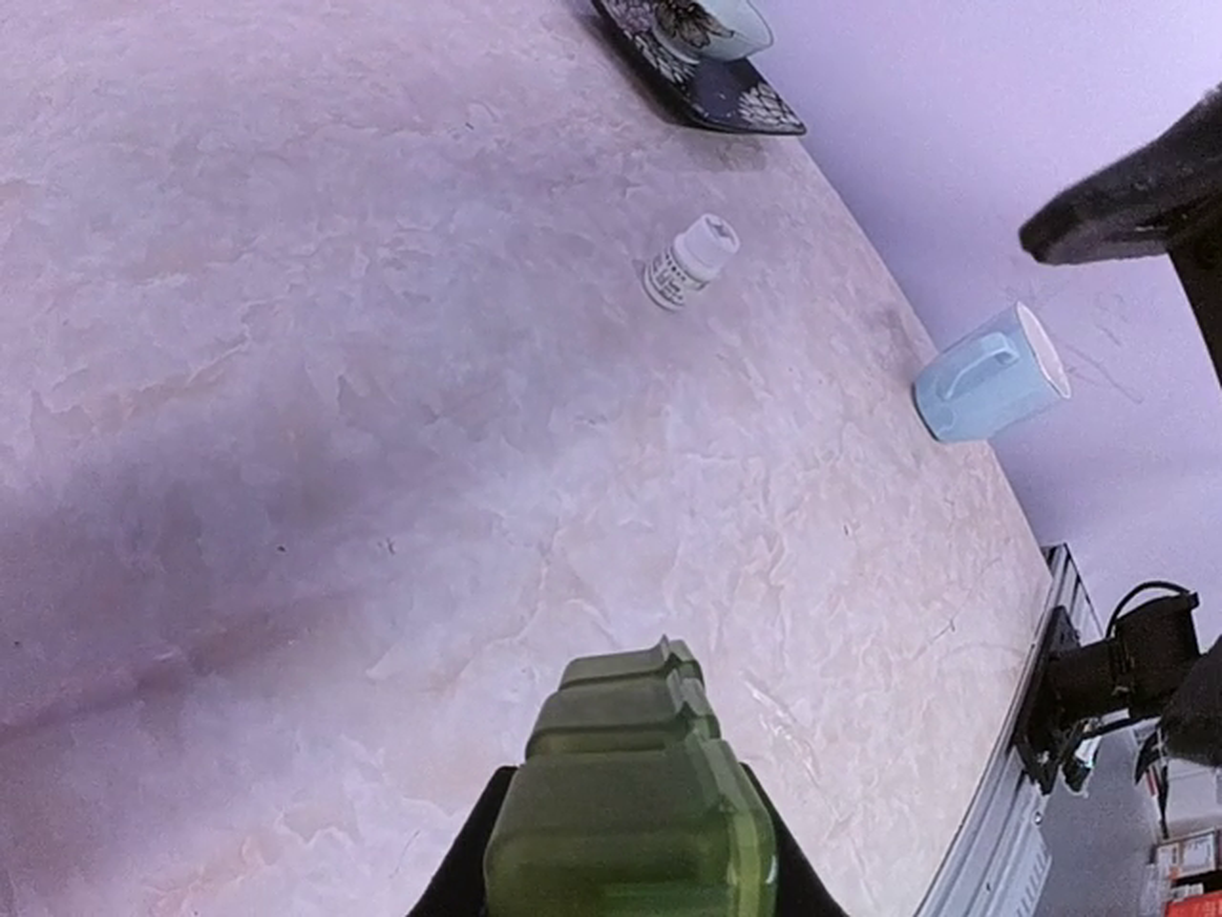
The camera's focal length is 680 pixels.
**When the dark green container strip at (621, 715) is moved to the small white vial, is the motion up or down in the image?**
Up.

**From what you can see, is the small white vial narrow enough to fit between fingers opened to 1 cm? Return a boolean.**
False

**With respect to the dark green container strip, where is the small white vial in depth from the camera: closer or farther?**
Farther.

